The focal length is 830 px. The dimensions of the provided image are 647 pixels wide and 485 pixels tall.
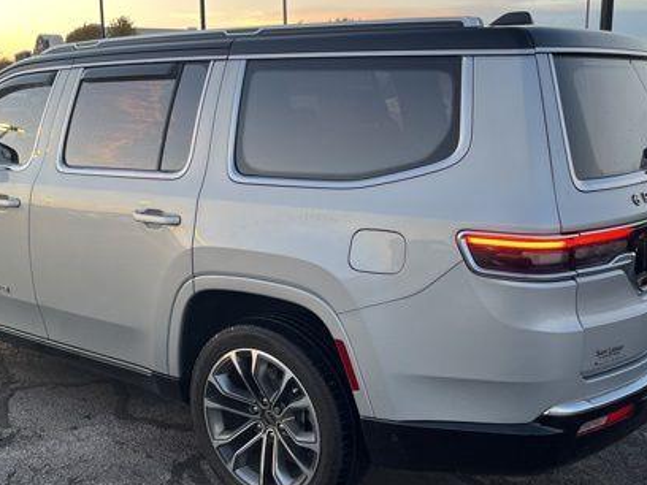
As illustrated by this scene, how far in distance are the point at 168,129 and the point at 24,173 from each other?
1019mm

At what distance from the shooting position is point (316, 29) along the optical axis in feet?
10.7

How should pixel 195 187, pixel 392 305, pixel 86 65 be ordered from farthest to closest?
pixel 86 65
pixel 195 187
pixel 392 305

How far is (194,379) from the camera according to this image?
3.55 m

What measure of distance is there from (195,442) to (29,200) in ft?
4.80

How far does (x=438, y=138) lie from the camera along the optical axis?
2859 mm

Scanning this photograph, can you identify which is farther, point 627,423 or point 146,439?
point 146,439

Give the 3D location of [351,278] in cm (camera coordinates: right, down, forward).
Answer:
(10, 12, 291)

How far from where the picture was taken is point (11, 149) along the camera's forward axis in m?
4.34

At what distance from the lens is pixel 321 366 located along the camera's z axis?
10.3 ft

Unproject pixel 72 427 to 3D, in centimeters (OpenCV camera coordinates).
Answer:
(-130, 95, 425)

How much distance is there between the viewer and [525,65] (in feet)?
9.12

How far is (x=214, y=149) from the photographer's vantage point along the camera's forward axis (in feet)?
11.2

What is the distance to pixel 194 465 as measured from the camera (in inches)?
152

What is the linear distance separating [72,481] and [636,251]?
255cm

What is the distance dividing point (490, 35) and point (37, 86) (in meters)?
2.55

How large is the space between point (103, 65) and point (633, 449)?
10.4 feet

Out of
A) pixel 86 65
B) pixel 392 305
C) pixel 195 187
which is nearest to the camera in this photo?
pixel 392 305

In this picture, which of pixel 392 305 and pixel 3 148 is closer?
pixel 392 305

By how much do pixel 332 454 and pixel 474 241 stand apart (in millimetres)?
1013

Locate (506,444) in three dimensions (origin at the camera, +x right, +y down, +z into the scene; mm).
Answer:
(607, 671, 2777)

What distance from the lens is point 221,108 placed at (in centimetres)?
346

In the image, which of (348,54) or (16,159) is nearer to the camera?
(348,54)
